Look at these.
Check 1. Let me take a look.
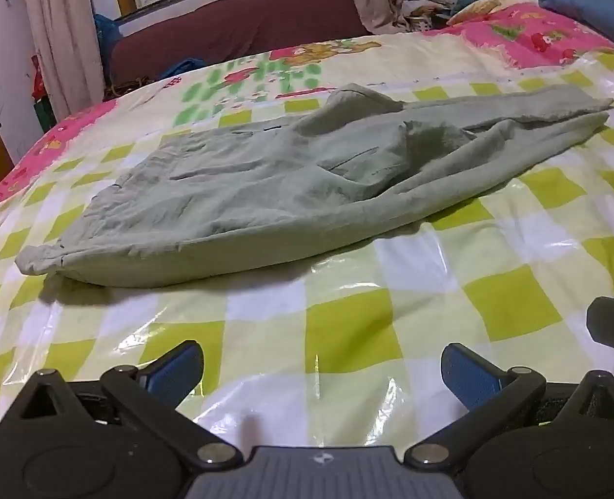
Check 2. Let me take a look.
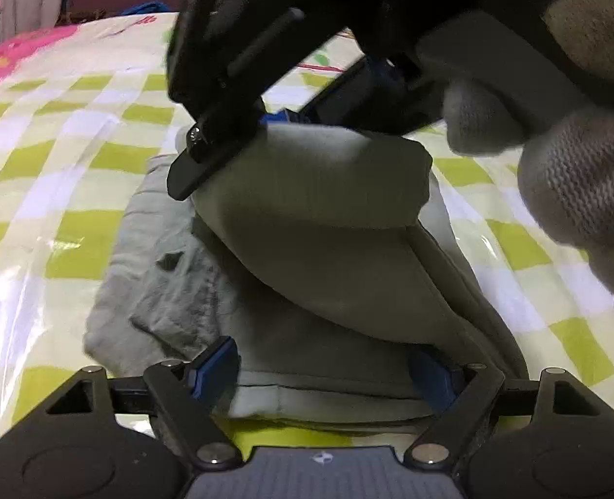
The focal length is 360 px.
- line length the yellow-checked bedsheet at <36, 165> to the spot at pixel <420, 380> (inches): 12.9
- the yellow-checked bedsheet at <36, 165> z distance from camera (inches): 9.7
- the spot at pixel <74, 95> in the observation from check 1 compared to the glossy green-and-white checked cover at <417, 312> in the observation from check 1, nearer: glossy green-and-white checked cover at <417, 312> in the observation from check 1
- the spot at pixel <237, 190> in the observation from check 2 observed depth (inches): 4.9
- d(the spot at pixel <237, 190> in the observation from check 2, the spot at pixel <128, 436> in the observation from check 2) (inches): 3.5
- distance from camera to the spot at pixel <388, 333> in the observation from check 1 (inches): 8.0
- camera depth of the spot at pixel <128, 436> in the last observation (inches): 2.3
